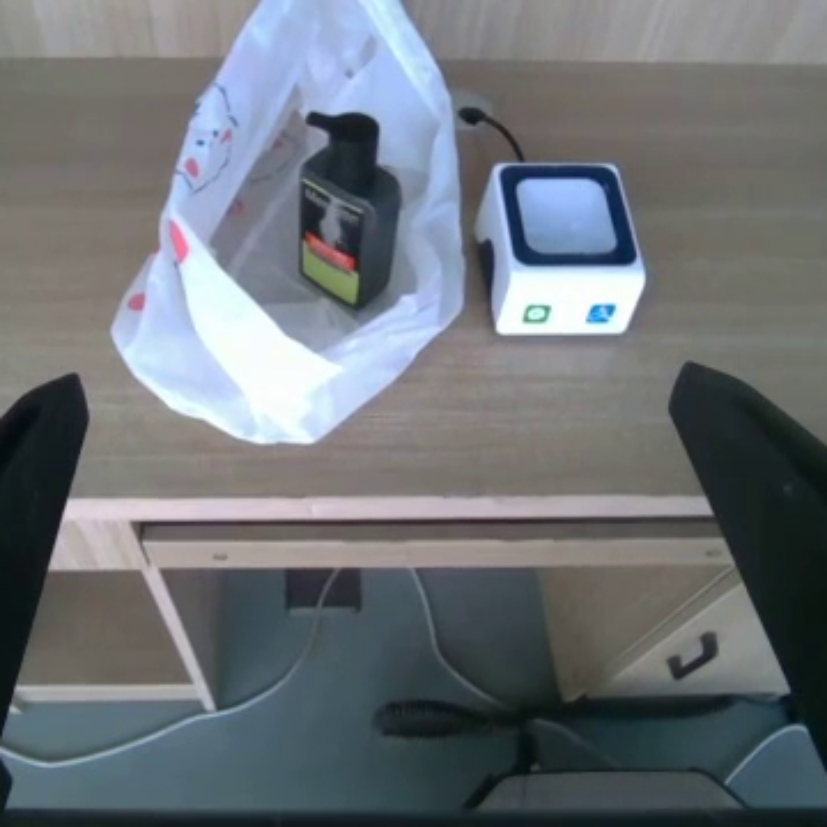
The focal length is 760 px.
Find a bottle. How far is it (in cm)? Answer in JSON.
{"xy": [348, 187], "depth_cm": 44.5}
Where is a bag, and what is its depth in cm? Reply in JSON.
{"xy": [263, 359], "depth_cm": 40.4}
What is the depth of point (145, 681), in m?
0.936
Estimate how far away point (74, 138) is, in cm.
61.5
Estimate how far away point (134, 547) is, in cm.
52.7
